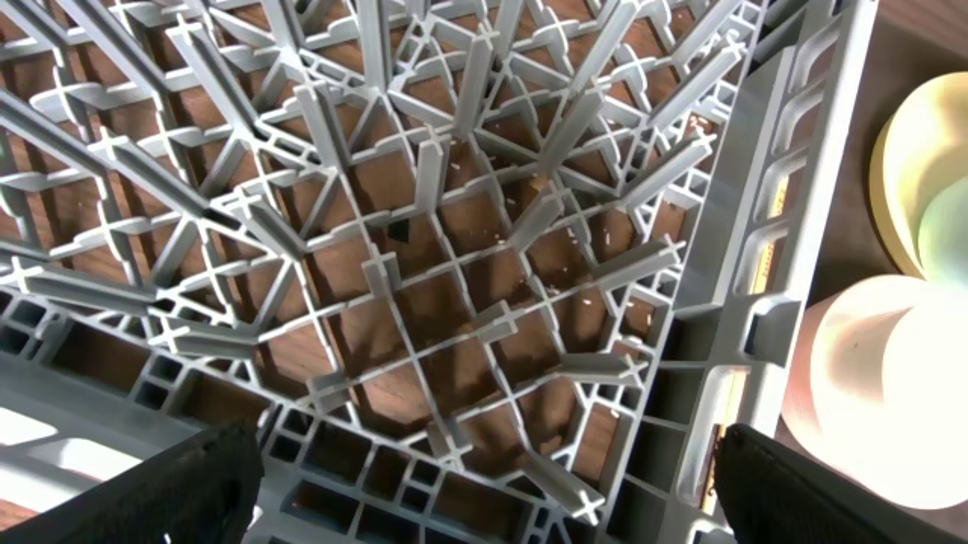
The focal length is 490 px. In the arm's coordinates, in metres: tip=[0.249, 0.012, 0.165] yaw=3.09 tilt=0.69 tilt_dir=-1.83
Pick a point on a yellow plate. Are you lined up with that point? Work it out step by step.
Yellow plate: at (918, 159)
Going straight down, the gripper lands at: (428, 402)
Error right in the image ≈ 0.322 m
Error up in the image ≈ 0.162 m
Image right, in the arm's axes = (cos(yaw), sin(yaw)) = (cos(3.09), sin(3.09)) = (-0.999, 0.052)
Image up, in the arm's axes = (-sin(yaw), cos(yaw)) = (-0.052, -0.999)
Move = error right × image right + error up × image up = 0.322 × (-0.999, 0.052) + 0.162 × (-0.052, -0.999) = (-0.330, -0.145) m
Goal = tip + move = (0.249, 0.012) + (-0.330, -0.145) = (-0.081, -0.133) m
Distance to move = √((-0.330)² + (-0.145)²) = 0.360 m
Lined up (within 0.02 m)? 0.360 ≥ 0.02, so no
